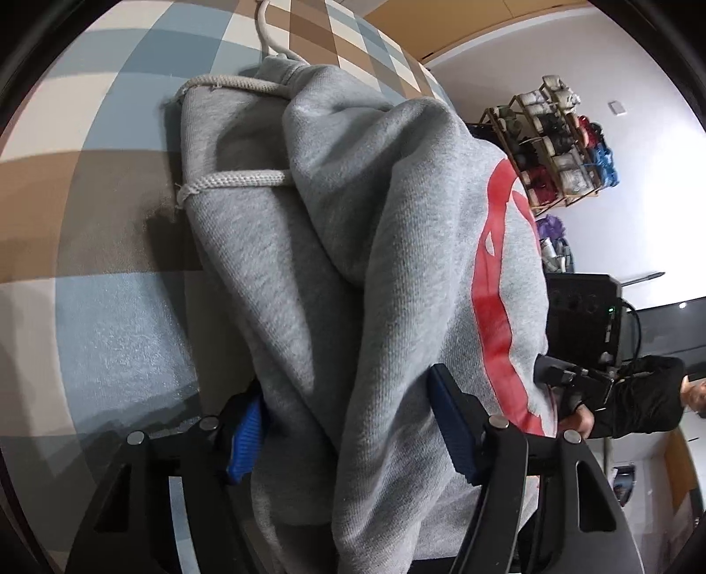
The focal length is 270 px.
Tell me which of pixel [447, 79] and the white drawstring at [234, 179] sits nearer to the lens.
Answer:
the white drawstring at [234, 179]
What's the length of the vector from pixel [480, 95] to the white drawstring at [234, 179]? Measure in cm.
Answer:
181.1 centimetres
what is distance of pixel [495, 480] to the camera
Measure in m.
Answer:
0.055 metres
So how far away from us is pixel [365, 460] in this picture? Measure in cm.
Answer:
9.4 centimetres
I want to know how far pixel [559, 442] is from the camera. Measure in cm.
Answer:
6.7 centimetres
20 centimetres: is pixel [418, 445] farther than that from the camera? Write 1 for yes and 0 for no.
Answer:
0
